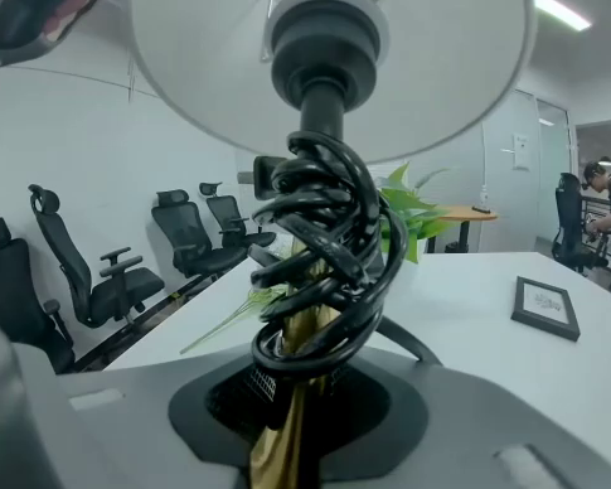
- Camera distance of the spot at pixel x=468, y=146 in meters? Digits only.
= 1.65
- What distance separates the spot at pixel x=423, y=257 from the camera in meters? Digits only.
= 0.42
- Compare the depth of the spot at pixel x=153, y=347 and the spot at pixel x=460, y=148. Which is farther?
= spot at pixel x=460, y=148
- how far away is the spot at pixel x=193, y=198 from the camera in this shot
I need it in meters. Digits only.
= 1.93
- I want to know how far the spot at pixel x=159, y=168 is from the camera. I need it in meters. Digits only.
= 1.51
